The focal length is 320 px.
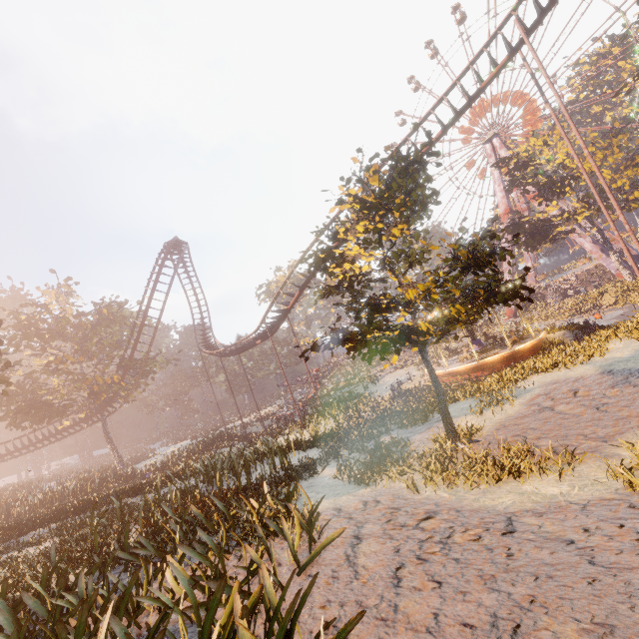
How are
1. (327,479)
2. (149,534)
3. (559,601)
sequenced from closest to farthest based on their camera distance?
(559,601) → (149,534) → (327,479)

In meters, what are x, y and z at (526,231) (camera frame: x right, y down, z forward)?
(22.23, -9.48, 34.28)

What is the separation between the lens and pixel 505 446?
7.13 meters

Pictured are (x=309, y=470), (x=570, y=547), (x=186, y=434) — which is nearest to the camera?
(x=570, y=547)

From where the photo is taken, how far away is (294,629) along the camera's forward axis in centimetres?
247

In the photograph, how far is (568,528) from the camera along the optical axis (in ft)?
12.1

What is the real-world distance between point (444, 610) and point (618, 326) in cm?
1691

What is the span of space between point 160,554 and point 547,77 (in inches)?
917

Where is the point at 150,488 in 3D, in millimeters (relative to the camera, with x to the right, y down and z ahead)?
(-8078, 8078, 15250)

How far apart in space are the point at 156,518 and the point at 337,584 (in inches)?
283

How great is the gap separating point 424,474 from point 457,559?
3616 mm

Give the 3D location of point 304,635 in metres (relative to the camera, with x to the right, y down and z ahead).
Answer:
(-0.14, 2.79, 2.82)

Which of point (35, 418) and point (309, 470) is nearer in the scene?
point (309, 470)

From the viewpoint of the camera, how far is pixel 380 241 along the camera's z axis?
8.13 meters

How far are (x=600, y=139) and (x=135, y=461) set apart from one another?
6699cm

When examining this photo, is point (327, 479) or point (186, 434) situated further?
point (186, 434)

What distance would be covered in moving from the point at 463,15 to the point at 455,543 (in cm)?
7053

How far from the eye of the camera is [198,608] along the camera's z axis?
310 cm

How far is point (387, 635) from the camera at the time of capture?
8.35ft

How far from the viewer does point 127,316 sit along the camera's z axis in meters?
36.4

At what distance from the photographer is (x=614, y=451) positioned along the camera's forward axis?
571 centimetres

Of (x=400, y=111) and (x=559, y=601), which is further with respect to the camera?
(x=400, y=111)

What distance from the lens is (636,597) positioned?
2.30 meters
